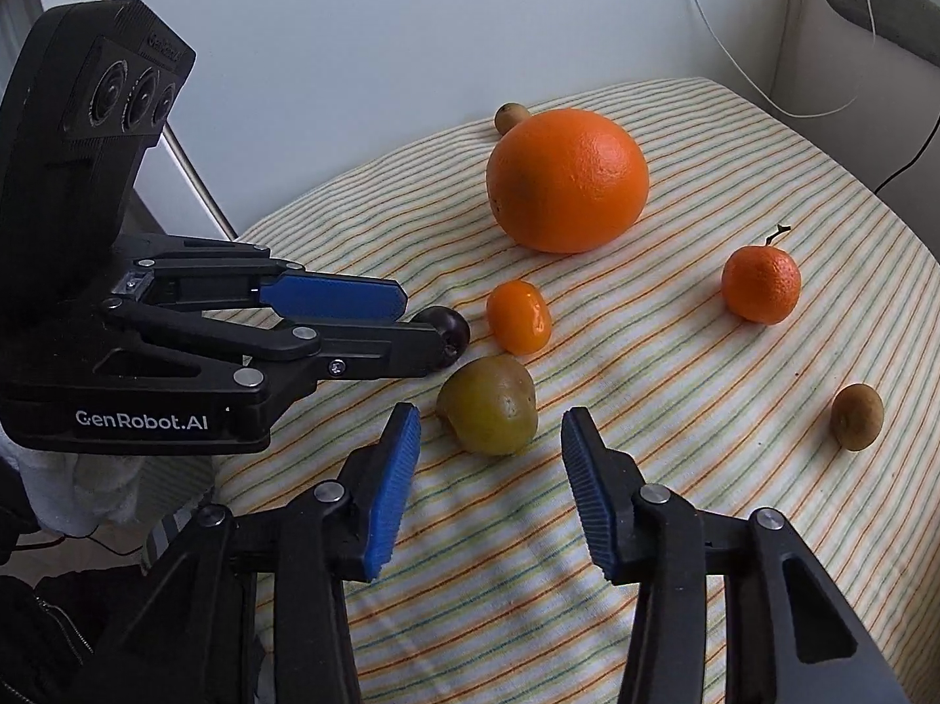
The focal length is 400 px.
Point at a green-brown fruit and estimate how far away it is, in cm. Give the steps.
Location: (485, 401)
Opposite edges: (436, 411), (535, 401)
Span in the image = sqrt((535 - 436)^2 + (411 - 401)^2) = 100 px
Actual span ≈ 3.1 cm
Depth = focal length * actual span / span in the image = 400 * 3.1 / 100 = 12.4 cm
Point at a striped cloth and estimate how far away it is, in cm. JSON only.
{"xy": [489, 638], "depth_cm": 9.3}
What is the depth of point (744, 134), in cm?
23.7
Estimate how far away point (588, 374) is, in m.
0.146
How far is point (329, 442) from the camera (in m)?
0.138
